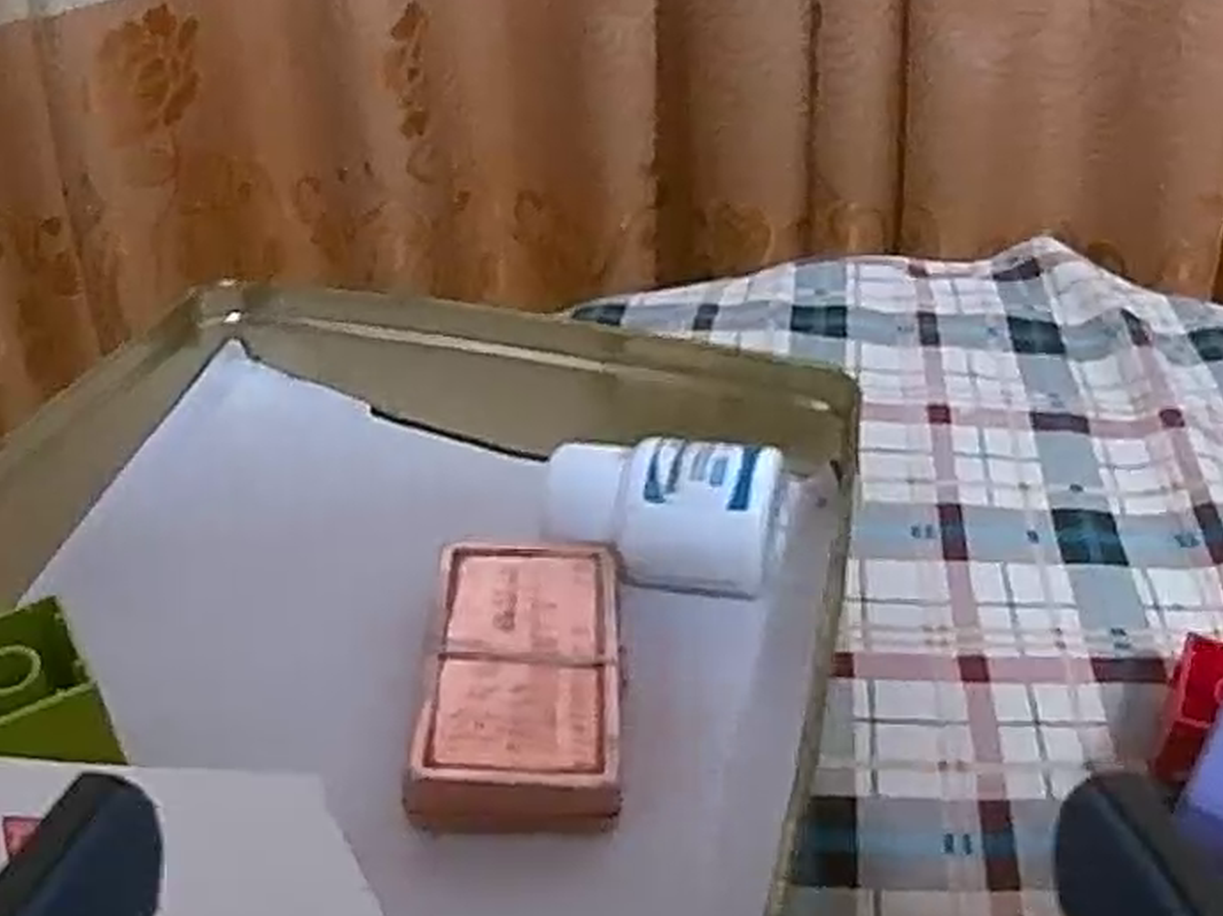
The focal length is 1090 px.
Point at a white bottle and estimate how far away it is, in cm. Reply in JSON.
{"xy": [688, 514], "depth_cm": 25.0}
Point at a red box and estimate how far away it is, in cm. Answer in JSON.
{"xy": [1190, 690], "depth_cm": 21.5}
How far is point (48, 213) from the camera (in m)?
0.677
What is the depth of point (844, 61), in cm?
52.8
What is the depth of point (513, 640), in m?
0.230
